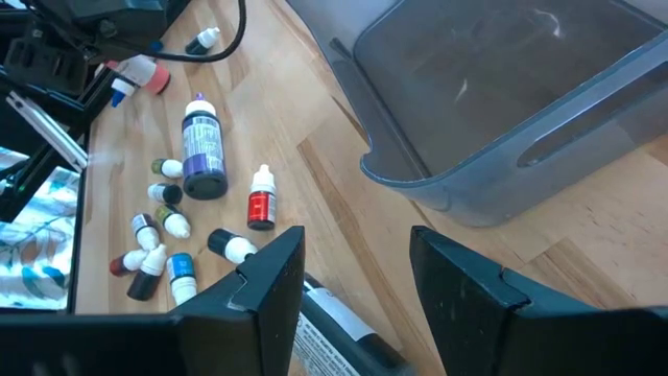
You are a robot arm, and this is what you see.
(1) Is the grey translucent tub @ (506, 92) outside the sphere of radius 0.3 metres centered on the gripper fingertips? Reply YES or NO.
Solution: NO
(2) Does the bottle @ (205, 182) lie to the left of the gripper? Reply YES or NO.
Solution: YES
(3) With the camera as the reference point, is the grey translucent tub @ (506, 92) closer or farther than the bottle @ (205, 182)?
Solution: closer
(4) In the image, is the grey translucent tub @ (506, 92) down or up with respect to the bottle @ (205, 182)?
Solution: up
